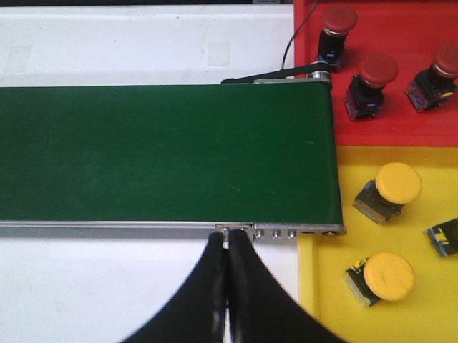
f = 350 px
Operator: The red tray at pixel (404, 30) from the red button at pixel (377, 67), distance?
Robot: 15.9 cm.
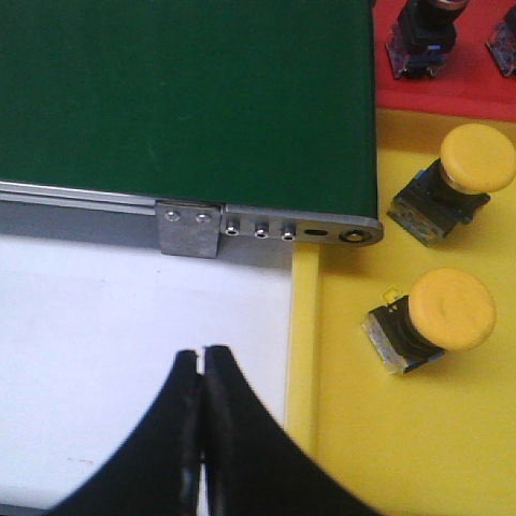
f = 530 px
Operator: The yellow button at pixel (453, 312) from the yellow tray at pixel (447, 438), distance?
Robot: 9.3 cm.
